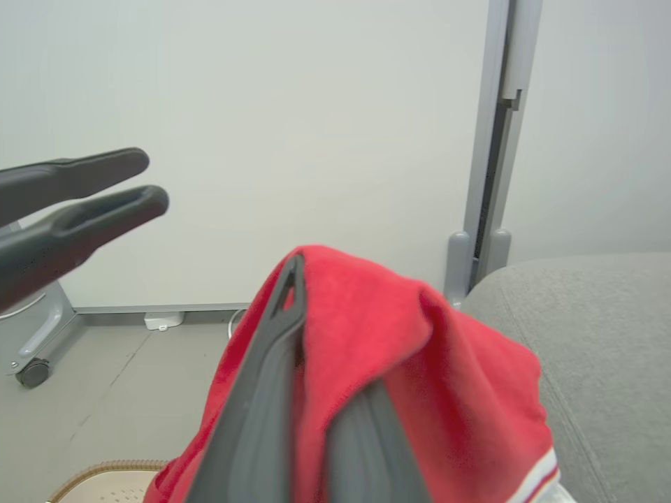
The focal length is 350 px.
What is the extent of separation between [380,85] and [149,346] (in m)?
0.78

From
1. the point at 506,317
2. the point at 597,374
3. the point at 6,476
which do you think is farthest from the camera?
the point at 6,476

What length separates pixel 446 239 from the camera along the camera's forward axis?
2.364 feet

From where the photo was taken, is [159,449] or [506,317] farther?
[159,449]

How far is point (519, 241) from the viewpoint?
0.72m

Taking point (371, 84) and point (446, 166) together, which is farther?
point (446, 166)

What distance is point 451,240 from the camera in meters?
0.72

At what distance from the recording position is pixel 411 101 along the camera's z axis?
0.59 metres

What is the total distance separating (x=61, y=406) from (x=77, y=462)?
0.16 metres

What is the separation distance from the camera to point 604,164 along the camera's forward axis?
2.072 ft

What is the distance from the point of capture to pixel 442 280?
77.1cm

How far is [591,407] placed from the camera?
0.820 ft

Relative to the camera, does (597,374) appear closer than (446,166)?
Yes

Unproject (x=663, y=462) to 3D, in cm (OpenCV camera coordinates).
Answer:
(19.8, 12.8, 20.5)

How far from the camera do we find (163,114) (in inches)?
23.45

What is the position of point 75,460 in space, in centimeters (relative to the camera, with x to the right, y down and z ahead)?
(-46.8, 37.7, 56.9)

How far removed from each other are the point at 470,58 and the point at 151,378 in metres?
0.87

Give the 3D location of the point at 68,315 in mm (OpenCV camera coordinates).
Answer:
(-684, 165, 822)

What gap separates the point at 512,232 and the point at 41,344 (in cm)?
107.2

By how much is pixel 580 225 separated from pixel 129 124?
0.89 meters

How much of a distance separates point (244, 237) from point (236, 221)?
0.127 ft

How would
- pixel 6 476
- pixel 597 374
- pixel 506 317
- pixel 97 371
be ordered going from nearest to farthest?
pixel 597 374, pixel 506 317, pixel 6 476, pixel 97 371

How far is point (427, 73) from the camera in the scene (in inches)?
22.20
